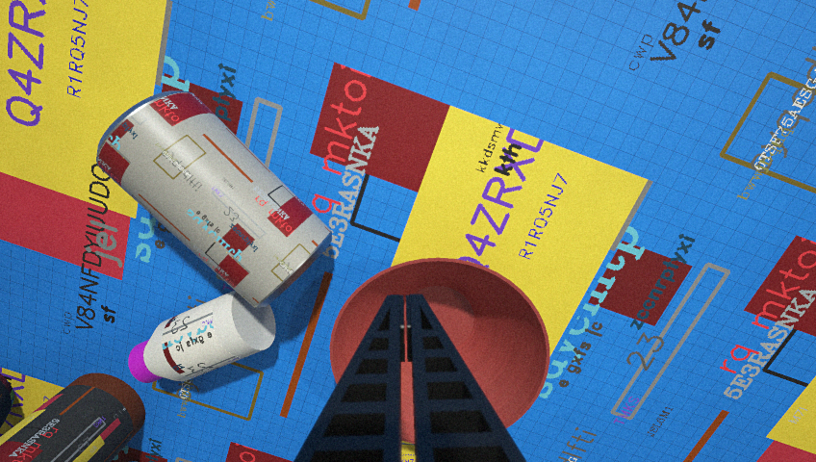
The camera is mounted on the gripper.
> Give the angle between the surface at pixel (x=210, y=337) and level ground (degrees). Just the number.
16
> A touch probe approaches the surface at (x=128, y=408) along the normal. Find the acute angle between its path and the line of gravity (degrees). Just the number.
89
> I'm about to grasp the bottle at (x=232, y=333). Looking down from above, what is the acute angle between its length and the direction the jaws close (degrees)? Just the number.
24
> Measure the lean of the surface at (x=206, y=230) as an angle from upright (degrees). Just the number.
88
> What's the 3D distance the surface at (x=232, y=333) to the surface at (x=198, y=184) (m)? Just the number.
0.101
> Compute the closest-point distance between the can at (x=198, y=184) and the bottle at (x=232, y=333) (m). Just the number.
0.014
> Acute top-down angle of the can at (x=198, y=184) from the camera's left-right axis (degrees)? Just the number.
47
